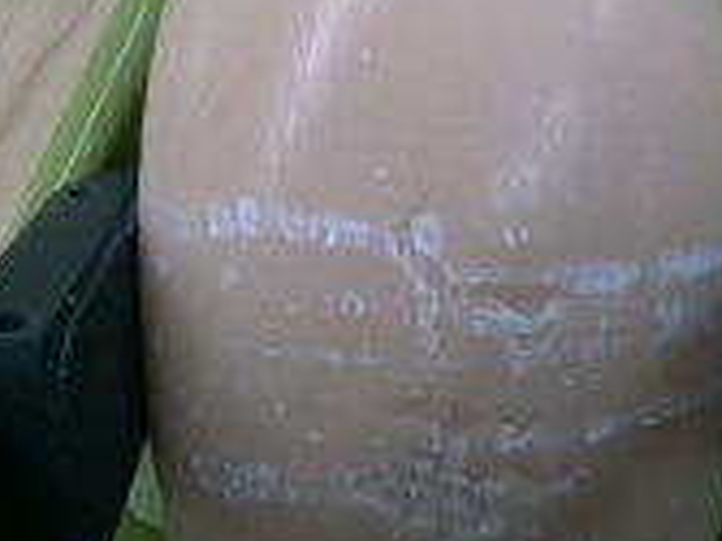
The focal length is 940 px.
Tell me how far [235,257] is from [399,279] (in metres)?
0.013

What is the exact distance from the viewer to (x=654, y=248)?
0.230ft

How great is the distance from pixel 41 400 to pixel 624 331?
0.043 metres

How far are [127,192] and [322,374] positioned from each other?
0.029 meters

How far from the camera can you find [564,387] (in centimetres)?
7.1

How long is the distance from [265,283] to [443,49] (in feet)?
0.071

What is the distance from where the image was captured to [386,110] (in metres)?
0.068

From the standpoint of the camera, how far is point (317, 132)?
0.068m

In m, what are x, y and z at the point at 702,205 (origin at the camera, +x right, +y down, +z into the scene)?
(0.026, -0.005, 0.072)

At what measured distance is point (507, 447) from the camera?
0.072m

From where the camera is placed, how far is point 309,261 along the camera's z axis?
69 millimetres

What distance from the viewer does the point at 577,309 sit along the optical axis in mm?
69

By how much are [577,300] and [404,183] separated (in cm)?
1.5

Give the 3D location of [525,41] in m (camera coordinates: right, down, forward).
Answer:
(0.012, -0.017, 0.068)

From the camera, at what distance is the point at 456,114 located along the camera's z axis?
0.067m

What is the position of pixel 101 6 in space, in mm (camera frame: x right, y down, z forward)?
(-39, -40, 138)

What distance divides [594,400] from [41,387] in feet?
0.133

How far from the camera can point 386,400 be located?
0.071m
